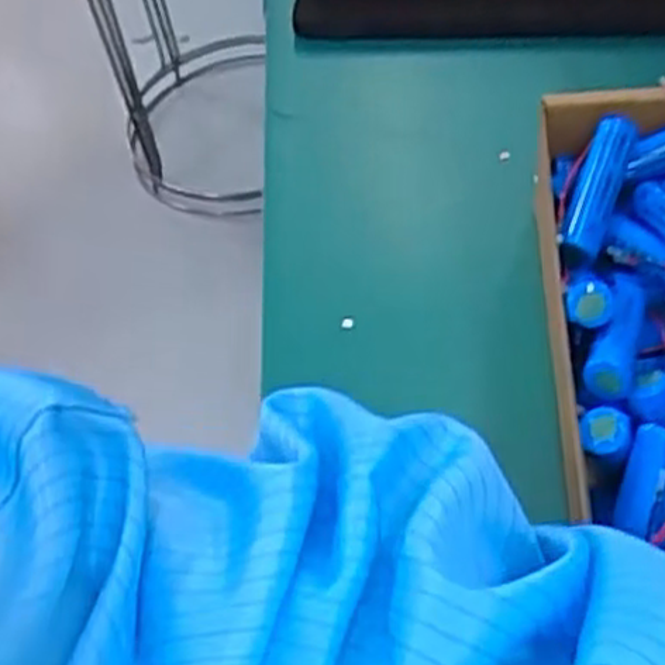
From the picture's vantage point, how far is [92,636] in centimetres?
21.6

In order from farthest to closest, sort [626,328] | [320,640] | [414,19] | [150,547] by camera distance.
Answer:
1. [414,19]
2. [626,328]
3. [150,547]
4. [320,640]

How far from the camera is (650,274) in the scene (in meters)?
0.340

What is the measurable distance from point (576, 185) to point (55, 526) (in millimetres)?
204

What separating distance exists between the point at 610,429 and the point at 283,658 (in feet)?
0.395

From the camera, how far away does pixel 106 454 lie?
0.242 meters

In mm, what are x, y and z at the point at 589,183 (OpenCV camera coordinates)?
(86, -50, 339)

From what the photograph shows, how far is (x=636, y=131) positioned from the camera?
13.62 inches

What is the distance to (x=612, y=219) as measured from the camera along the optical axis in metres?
0.342

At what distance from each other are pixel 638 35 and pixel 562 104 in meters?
0.136

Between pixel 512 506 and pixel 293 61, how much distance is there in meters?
0.308

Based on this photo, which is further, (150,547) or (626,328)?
(626,328)

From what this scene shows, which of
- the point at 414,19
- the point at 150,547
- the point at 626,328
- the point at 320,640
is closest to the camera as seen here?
the point at 320,640

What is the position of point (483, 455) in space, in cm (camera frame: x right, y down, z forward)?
(3.7, 3.0, 25.1)

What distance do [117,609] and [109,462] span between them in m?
0.036

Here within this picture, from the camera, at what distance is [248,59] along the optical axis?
5.097ft

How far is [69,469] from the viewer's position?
0.228 meters

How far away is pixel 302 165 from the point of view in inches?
20.06

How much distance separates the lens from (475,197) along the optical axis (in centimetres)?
52.9

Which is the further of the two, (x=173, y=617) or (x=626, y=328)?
(x=626, y=328)

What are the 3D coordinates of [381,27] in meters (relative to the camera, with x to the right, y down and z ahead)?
(0.022, -0.140, 0.469)

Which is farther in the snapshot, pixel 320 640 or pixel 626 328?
pixel 626 328
